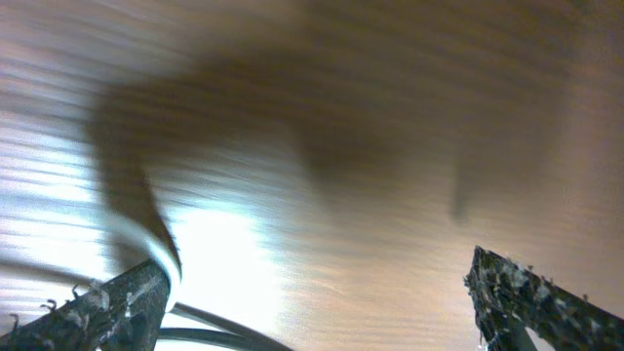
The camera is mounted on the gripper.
- Roughly how far is the surface at (577, 160) from the surface at (541, 88) in the actual scene? Use centimetres.
- 3.5cm
- Roughly how far is the surface at (103, 318) from the surface at (160, 21) in the actual scene? Use centimetres.
- 6.6cm
- Roughly how far is the surface at (92, 218) from the surface at (466, 24) in the actual scene? Use centimetres.
- 11.4cm
- Measured from the camera, is the surface at (103, 318) farther than the surface at (541, 88)? Write 1 for yes and 0 for no.
- 0
- How far is the surface at (561, 331) from where the picture was taken? Use centimetres.
- 6.1cm
- How far is the surface at (160, 21) from me, looking through this camera? Use centimetres.
- 7.1cm
- Does the camera see the surface at (92, 218) at a greater distance than the surface at (577, 160)? Write 1 for yes and 0 for no.
- 0
- What's the distance from my viewpoint to the surface at (466, 24)? Use centimetres.
- 8.5cm
